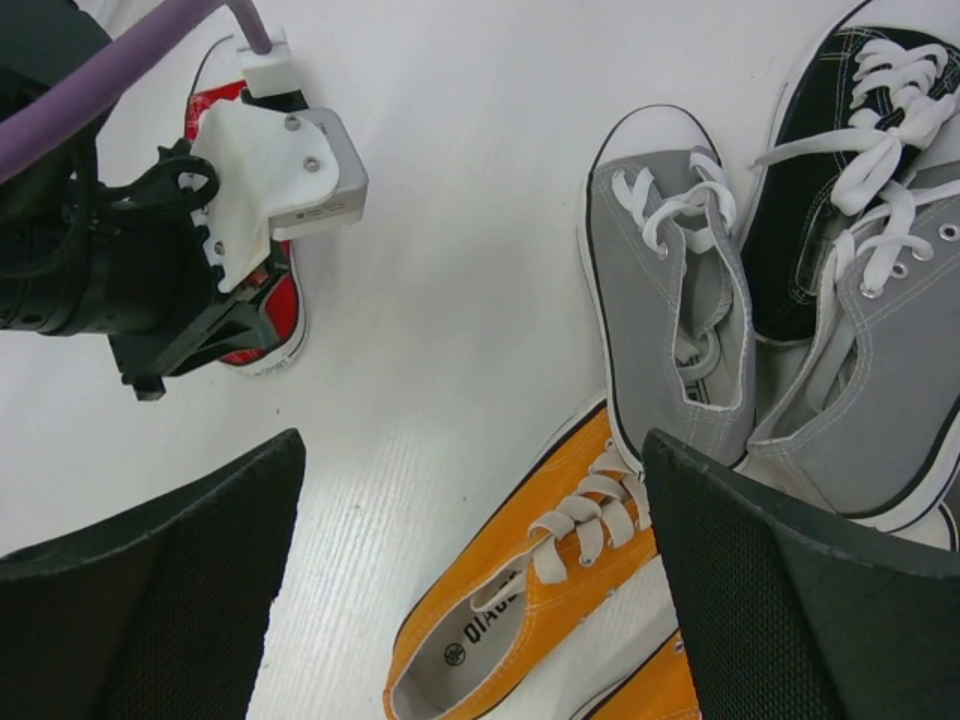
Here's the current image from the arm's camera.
If detections are sorted by top-left-origin y in descending order, which comes first, the red shoe near 285,306 or the orange shoe near 567,539? The orange shoe.
Suppose a sheet of paper hides the photo's right half. Would most of the red shoe near 285,306 be hidden? No.
If the red shoe near 285,306 were spun around to face directly away from the grey shoe near 662,258, which side of the picture would it be facing, right or left? Left.
